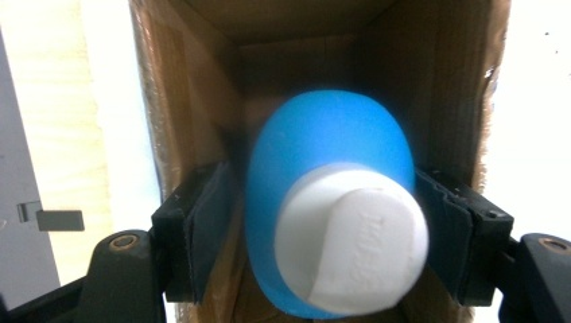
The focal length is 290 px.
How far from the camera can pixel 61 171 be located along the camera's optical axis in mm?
277

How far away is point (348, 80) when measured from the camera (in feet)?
0.777

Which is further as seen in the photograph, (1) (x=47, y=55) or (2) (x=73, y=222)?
(2) (x=73, y=222)

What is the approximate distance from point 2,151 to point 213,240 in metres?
0.322

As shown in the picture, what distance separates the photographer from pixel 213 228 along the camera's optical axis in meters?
0.082

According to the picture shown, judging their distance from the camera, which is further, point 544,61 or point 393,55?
point 544,61

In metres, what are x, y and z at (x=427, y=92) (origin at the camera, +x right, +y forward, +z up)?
(0.054, 0.111, 0.027)

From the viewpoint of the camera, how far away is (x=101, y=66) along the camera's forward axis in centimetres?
24.7

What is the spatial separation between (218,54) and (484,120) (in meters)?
0.124

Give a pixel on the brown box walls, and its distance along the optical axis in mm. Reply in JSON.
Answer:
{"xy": [181, 101], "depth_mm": 98}

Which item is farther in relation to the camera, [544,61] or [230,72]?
[544,61]

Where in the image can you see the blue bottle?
(323, 133)

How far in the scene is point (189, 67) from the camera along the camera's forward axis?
0.108 metres

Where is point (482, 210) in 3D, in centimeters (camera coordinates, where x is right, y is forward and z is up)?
(4.5, 6.6, -1.1)

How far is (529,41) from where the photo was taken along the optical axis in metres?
0.233

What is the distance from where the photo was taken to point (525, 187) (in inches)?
10.11

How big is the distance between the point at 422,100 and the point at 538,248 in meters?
0.070

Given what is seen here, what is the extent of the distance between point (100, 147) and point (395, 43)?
0.863ft

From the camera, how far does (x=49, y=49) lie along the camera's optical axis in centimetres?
25.3
